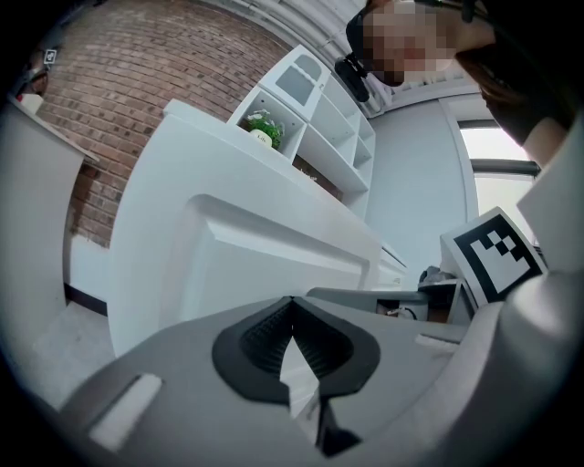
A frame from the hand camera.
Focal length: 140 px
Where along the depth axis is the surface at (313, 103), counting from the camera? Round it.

Approximately 0.57 m.

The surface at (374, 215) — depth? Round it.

Approximately 1.28 m.

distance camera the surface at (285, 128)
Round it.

Approximately 0.63 m.

